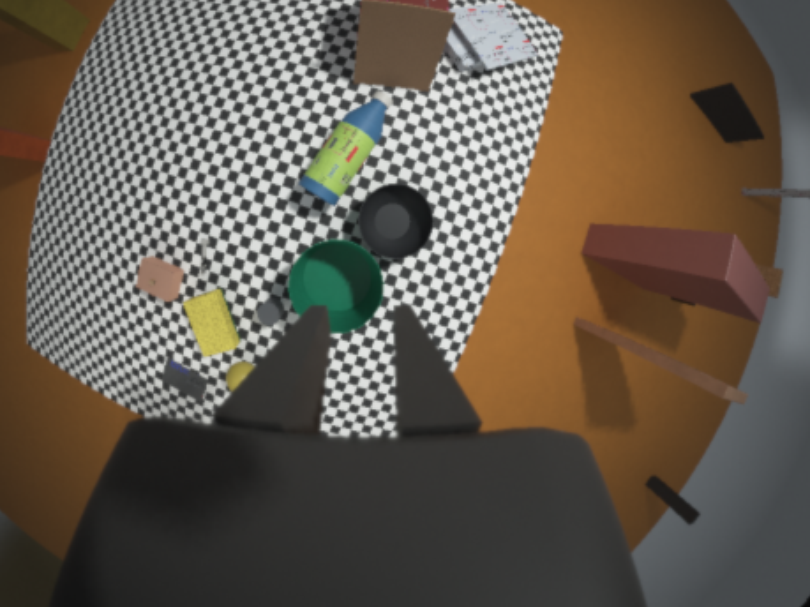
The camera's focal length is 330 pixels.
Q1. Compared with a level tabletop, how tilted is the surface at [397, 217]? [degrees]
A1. 1

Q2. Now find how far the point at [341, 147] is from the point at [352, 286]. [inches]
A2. 8.0

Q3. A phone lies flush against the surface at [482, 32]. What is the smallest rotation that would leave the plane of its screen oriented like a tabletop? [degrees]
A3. 13

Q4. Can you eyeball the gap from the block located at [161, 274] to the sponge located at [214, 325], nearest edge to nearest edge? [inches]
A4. 1.0

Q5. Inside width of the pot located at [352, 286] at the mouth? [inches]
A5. 4.7

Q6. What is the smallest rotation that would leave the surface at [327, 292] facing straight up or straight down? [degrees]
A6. 0

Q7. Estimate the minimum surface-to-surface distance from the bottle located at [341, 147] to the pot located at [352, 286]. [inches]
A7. 1.8

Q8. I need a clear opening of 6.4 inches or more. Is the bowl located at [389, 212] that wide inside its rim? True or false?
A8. false

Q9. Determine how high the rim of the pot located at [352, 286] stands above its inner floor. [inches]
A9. 3.0

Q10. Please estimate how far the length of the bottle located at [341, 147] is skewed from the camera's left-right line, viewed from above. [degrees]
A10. 56

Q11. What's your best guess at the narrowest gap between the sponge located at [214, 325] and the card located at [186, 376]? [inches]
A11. 2.3

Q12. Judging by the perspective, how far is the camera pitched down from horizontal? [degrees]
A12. 73

